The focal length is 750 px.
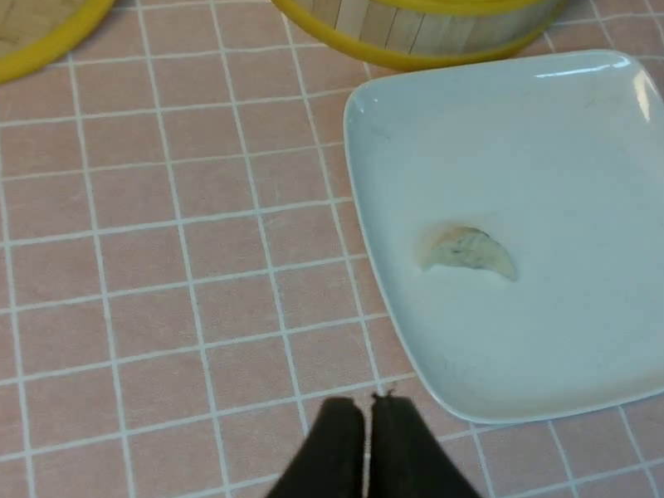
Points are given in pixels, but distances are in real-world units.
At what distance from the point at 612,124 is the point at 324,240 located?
220 millimetres

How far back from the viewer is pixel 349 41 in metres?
0.503

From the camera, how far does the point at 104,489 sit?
0.385 m

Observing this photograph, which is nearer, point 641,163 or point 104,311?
point 104,311

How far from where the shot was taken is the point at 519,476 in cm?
41.2

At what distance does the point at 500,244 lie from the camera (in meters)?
0.466

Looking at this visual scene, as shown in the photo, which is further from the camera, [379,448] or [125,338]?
[125,338]

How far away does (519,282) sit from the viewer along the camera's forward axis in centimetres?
45.8

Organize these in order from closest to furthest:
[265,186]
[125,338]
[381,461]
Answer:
[381,461] → [125,338] → [265,186]

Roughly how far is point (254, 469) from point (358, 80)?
10.30 inches

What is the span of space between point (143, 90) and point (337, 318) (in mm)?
191

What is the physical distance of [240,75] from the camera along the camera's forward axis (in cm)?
49.5

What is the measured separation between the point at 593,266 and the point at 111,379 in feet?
0.974

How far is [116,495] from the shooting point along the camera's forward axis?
0.385m

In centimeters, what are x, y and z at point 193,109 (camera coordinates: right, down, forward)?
(-8.7, -8.8, 48.1)

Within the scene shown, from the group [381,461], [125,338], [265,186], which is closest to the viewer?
[381,461]

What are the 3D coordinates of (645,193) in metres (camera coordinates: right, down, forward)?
(0.209, -0.037, 0.497)

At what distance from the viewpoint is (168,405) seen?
1.333ft

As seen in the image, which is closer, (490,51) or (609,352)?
(609,352)

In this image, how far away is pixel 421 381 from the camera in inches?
17.01

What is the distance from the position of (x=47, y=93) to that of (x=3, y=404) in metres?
0.192

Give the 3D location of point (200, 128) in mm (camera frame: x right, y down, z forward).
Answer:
(-83, -76, 476)

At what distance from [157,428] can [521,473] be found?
7.92 inches
